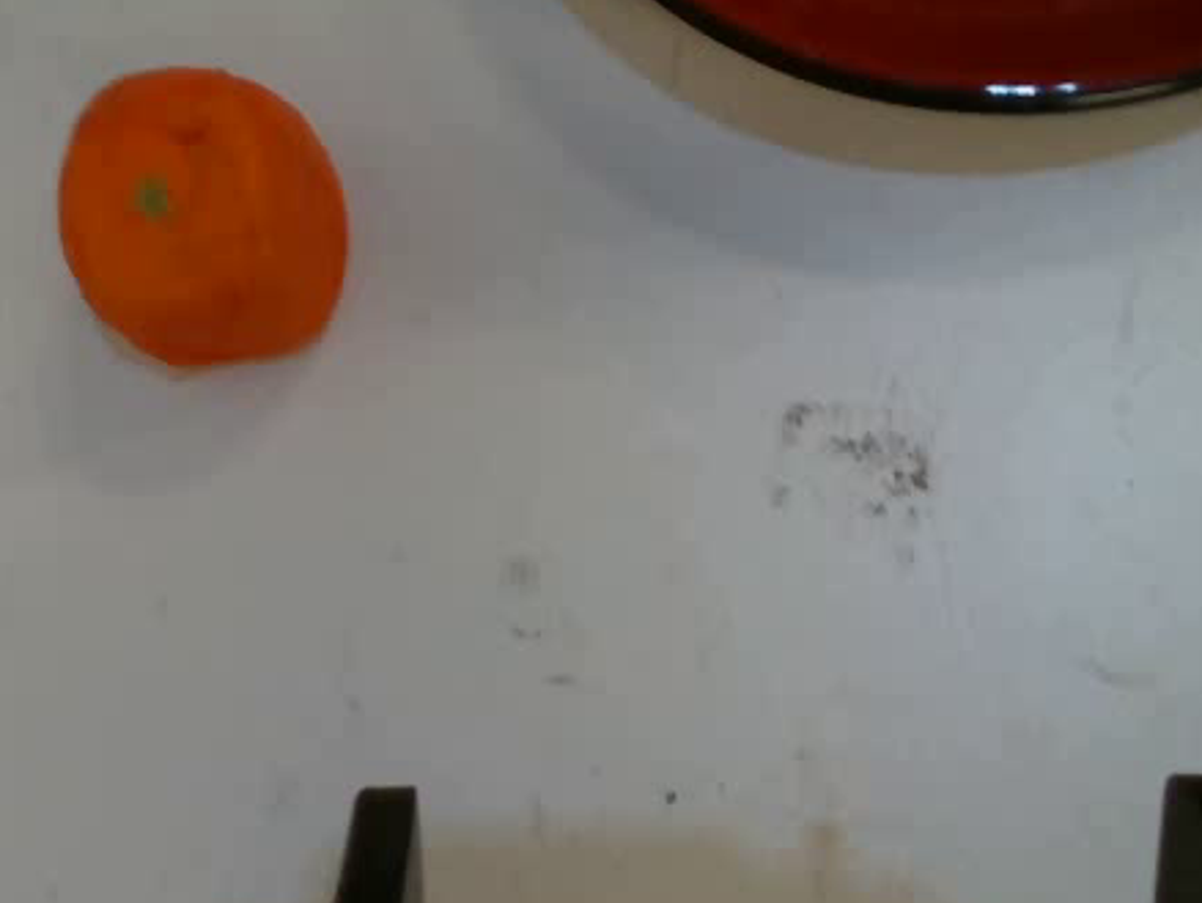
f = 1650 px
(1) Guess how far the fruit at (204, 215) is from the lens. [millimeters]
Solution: 344 millimeters
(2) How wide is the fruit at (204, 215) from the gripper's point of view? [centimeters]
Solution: 6.6 centimeters
